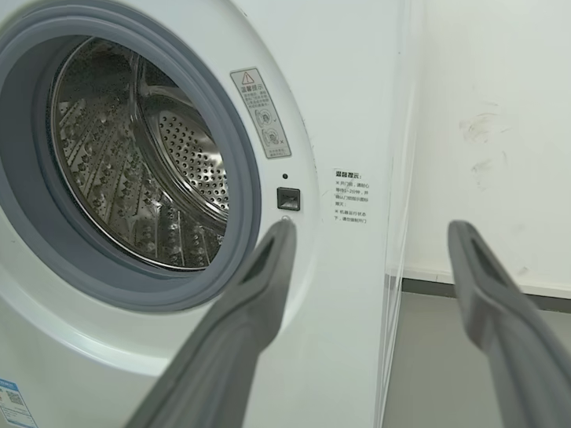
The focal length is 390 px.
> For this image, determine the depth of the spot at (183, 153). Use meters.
0.874 m
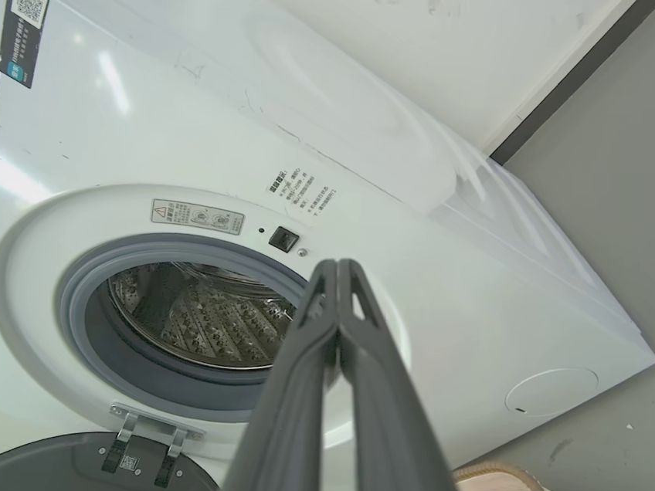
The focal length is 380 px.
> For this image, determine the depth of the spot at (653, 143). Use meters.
0.603 m
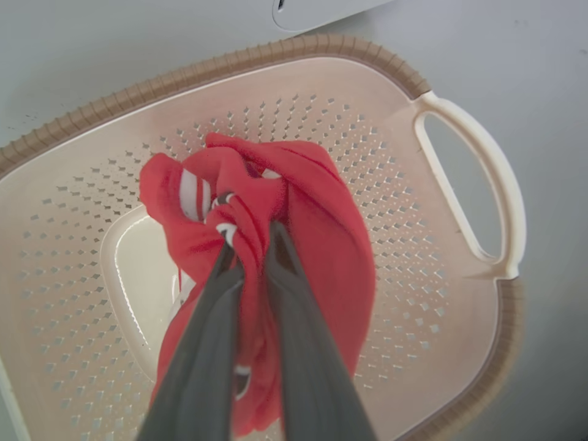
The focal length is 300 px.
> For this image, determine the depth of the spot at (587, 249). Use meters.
0.376 m
